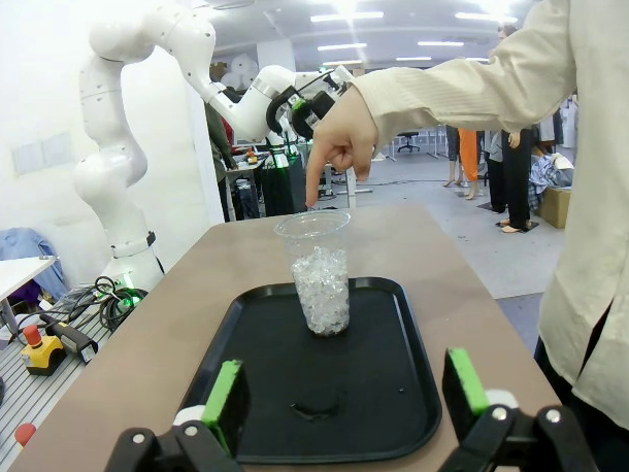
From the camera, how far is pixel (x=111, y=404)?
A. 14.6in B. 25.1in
A
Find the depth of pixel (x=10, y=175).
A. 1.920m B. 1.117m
A
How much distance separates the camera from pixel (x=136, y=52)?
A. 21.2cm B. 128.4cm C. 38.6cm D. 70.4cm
D
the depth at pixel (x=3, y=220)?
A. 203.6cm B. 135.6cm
A
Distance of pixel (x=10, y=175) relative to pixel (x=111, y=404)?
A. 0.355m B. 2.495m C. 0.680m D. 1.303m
B
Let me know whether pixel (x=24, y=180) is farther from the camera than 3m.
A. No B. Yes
A
